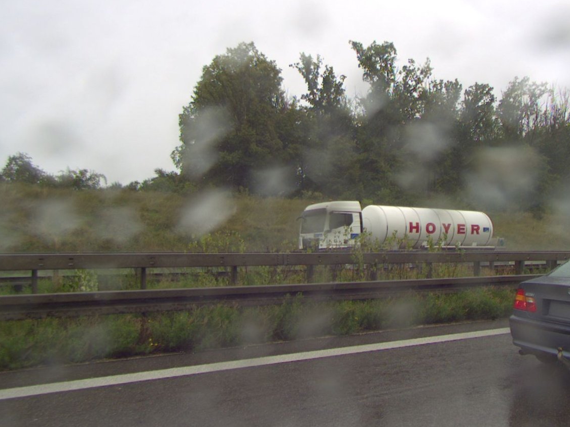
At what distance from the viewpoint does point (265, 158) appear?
2297 inches

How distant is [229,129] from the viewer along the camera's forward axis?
50.0 m

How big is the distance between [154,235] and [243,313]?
1004 inches

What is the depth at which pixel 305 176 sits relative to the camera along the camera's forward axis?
57336mm

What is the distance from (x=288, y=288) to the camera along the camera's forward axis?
24.7 feet

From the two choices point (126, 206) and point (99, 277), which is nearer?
point (99, 277)

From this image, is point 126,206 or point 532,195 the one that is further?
point 532,195

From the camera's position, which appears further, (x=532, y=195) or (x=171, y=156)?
(x=532, y=195)

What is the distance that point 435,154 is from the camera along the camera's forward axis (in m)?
79.7

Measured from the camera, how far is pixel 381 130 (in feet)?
214

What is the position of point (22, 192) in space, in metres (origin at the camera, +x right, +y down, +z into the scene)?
(-16.98, -1.28, 32.74)

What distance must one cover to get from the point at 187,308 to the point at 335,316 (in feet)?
7.61

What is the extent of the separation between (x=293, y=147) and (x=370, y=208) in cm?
3347

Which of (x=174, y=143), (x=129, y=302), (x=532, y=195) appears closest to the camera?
(x=129, y=302)

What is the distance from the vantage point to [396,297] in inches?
324

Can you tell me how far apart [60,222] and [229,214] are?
38.3 feet

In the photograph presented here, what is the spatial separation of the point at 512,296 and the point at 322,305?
10.1 ft

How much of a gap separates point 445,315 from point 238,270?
382 centimetres

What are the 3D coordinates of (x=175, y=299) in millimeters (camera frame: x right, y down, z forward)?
(-1467, 1107, 6682)

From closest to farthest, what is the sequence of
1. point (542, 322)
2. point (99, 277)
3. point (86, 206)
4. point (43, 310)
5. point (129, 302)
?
point (542, 322), point (43, 310), point (129, 302), point (99, 277), point (86, 206)

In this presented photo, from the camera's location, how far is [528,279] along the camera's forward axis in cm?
487

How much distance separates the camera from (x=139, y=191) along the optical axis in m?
38.1

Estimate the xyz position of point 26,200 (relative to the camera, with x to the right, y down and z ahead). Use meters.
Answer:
(-16.41, -0.79, 32.09)
